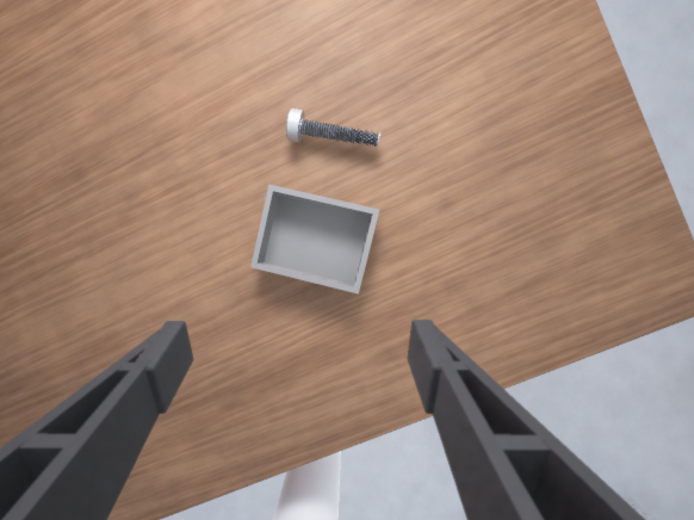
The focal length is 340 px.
38 centimetres forward along the gripper axis — would that still leave it short of the bolt?
=> No.
if the hand moves 17 centimetres straight ahead, does it still fall short of the tray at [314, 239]
=> Yes.
Determine whether point [448, 327] is within 10 centimetres of the end-effector fingertips.
=> No.
How much left-right adjustment before the fingers are lined up with the bolt, in cm?
=> right: 1.0
Work out whether, in its camera frame, the gripper shifts up or down to point straight at the bolt.
=> up
Should you shift left or right to be lined up with point [155, 474]?
=> left
